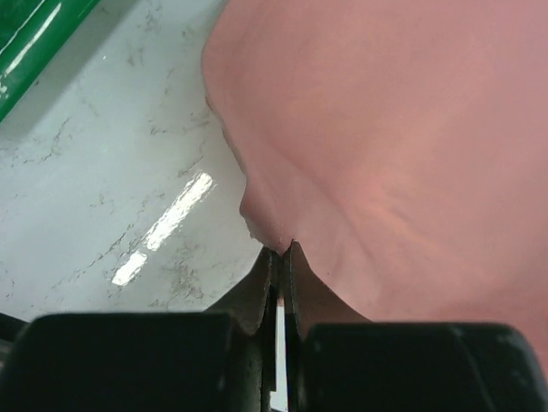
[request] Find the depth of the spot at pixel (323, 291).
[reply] Somewhere near 9.2cm.
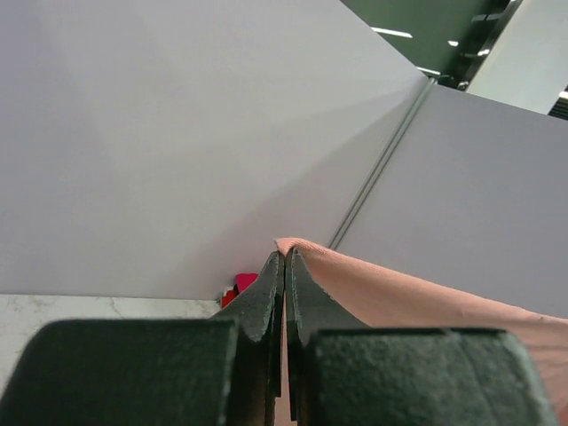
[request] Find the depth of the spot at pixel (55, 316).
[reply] Somewhere near 79.6cm.
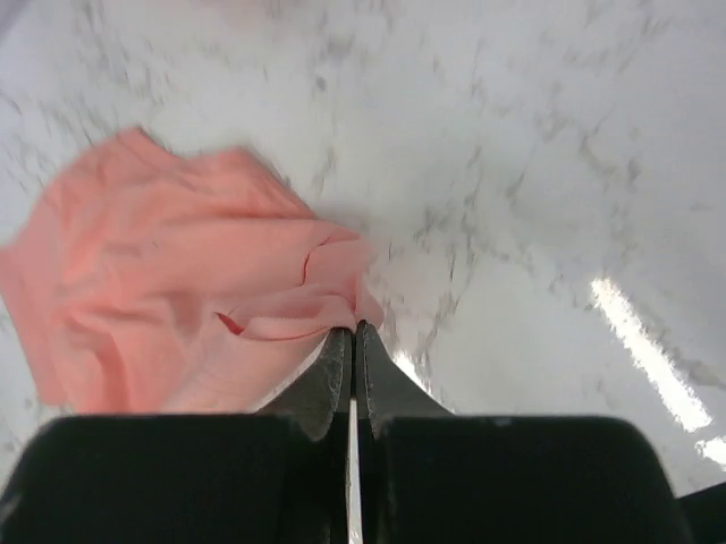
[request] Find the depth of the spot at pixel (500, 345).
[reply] Somewhere near 28.8cm.
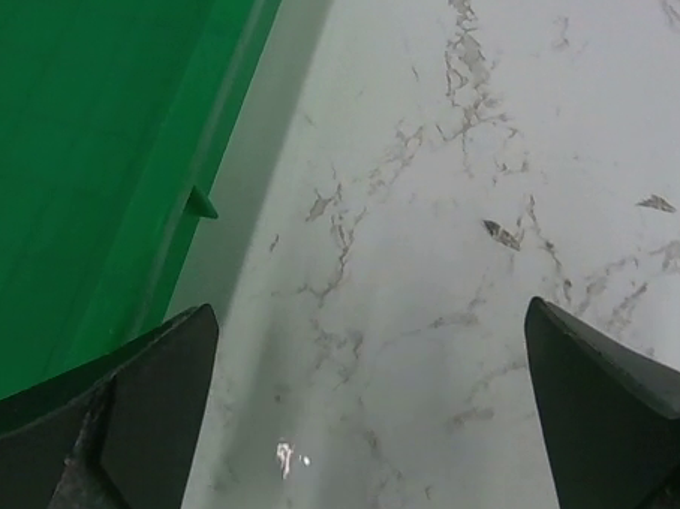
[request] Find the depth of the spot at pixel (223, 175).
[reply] Somewhere near 23.0cm.
